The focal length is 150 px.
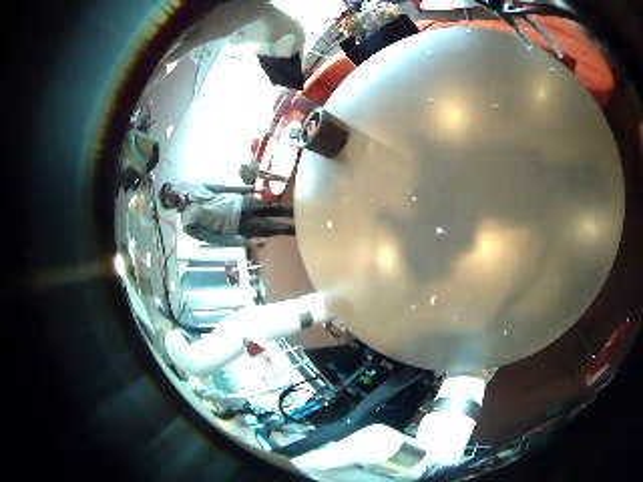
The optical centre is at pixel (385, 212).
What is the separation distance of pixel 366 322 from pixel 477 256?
0.278m

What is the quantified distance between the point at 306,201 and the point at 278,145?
191.7 cm

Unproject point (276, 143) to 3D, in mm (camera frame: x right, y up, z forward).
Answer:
(-1578, 986, 1734)

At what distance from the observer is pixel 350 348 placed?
1.373 ft

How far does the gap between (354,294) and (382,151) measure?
32.8cm

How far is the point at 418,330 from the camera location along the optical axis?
0.753 ft

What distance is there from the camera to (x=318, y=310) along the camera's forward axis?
37.1cm

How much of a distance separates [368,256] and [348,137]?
31.0 cm

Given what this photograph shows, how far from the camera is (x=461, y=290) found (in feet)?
0.663

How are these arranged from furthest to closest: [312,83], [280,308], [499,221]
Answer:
1. [312,83]
2. [280,308]
3. [499,221]

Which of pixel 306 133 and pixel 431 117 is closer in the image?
pixel 431 117

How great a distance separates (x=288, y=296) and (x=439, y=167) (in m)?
2.931

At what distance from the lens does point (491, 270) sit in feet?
0.597

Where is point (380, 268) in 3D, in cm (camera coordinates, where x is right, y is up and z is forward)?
(-1.1, -11.0, 28.7)

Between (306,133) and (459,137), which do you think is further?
(306,133)

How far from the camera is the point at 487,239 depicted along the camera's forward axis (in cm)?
19.0

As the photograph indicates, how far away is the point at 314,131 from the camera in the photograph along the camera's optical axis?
32.0cm

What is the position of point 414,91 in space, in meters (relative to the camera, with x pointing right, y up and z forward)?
(0.063, 0.269, 0.274)

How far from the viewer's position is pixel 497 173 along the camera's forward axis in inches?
7.38

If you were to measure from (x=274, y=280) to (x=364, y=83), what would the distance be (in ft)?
11.471

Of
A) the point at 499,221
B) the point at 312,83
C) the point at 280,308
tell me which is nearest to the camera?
the point at 499,221

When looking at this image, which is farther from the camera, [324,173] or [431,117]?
[324,173]

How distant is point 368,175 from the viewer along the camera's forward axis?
32.4 cm
